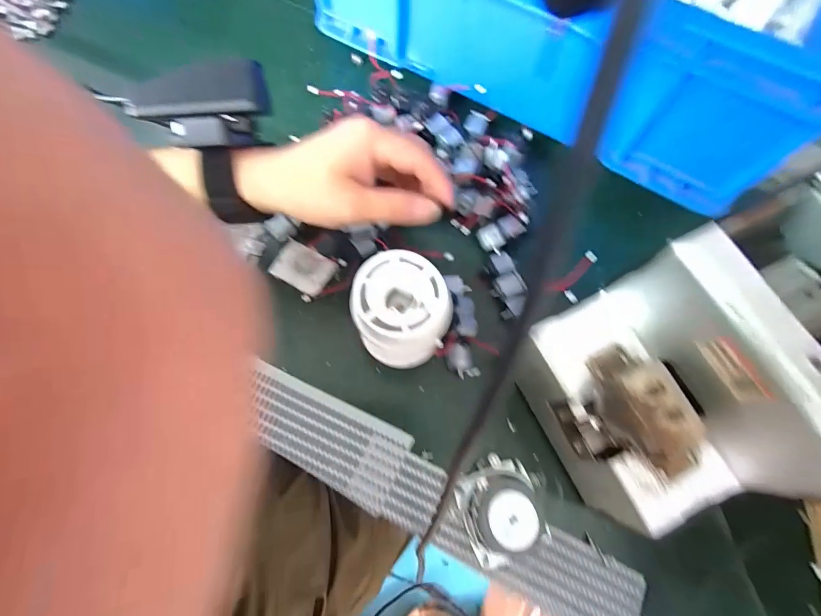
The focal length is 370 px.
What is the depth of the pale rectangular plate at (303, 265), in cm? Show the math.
Edge pixels: (278, 253), (328, 284)
Real size: about 5.0 cm
Size in the image = sqrt((328 - 278)^2 + (284 - 253)^2) = 59 px
Distance = focal length * real size / size in the image = 370 * 5.0 / 59 = 31.4 cm
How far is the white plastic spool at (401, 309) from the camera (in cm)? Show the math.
Edge pixels: (401, 249), (401, 369)
Real size: about 8.4 cm
Size in the image = 369 - 249 = 120 px
Distance = focal length * real size / size in the image = 370 * 8.4 / 120 = 25.9 cm
